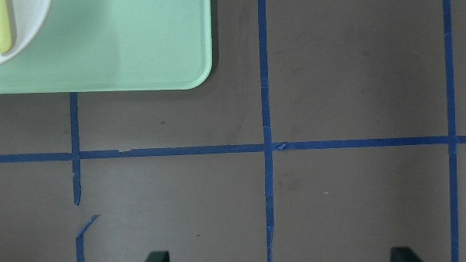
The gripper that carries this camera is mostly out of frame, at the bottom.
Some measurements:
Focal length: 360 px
Ignoring sideways offset, the fork is ahead of the fingertips along the tool axis by 24 cm.
Relative to where the gripper currently aims, the fork lies 28 cm left and 13 cm up.
